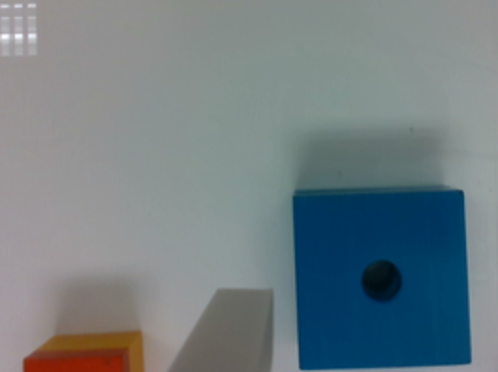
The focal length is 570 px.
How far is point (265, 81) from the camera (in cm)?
25.8
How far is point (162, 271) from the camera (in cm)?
26.0
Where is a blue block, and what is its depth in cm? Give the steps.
Location: (397, 312)
Opposite edges: (298, 281), (467, 274)
Apparent span = √((467 − 298)² + (281 − 274)²) = 169 px
Physical span ≈ 6.8 cm
Depth = focal length × physical span ÷ apparent span = 570 × 6.8 ÷ 169 = 22.9 cm
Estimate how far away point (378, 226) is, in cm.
23.2
